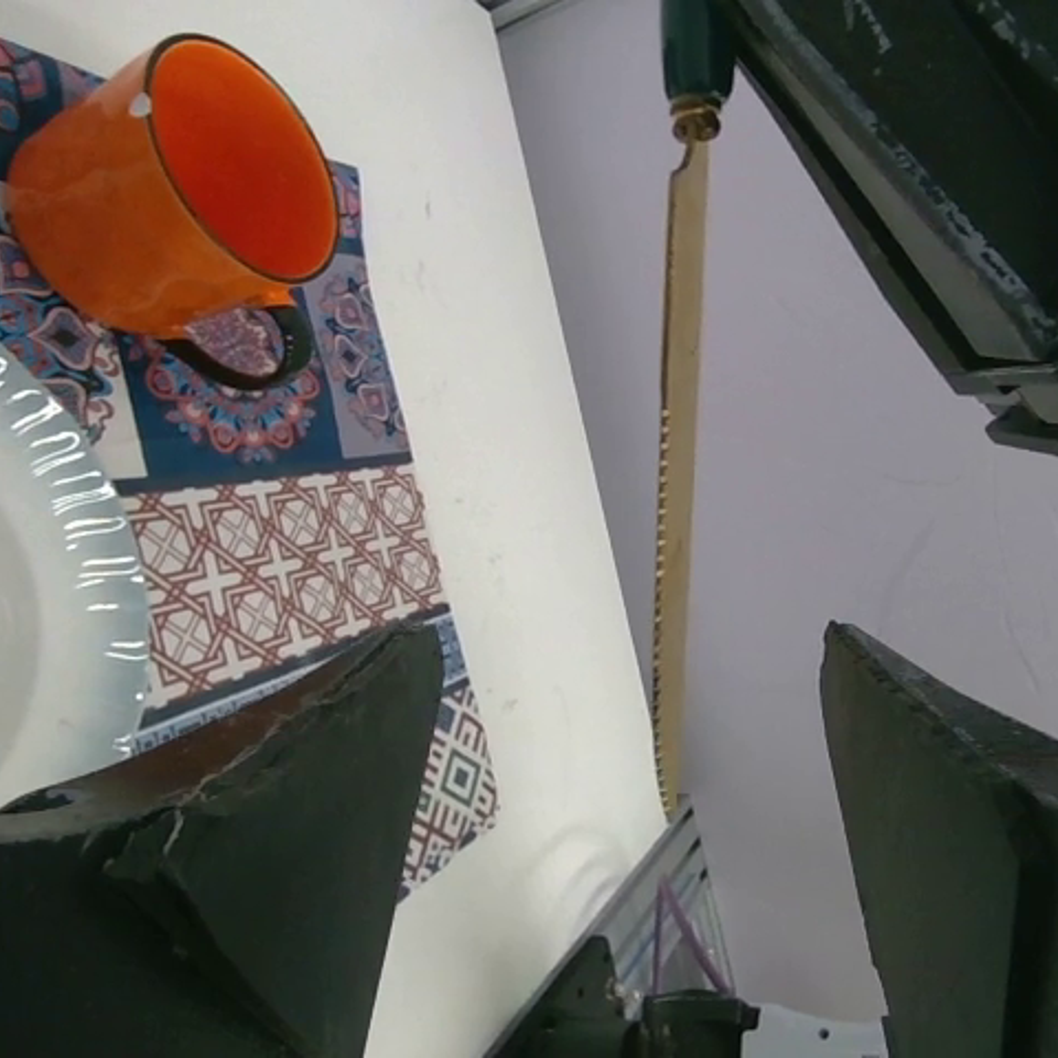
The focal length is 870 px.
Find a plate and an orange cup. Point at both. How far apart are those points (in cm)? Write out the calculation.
Plate: at (34, 605), depth ~ 27.1 cm
Orange cup: at (170, 199), depth ~ 28.4 cm
Difference across the image ~ 13.8 cm
Depth difference = 28.4 - 27.1 = 1.3 cm
Straight-line distance = sqrt(difference across the image**2 + depth difference**2) = sqrt(13.8**2 + 1.3**2) = 13.9 cm
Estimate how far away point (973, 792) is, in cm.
8.2
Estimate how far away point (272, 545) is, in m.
0.400
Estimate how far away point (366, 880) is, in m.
0.113
